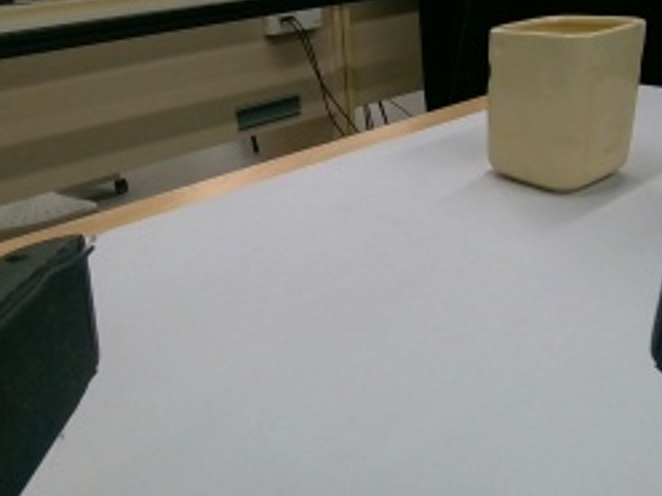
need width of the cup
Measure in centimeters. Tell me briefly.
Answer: 9.6 centimeters, roughly.
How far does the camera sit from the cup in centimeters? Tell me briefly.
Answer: Looks like 36.5 centimeters.
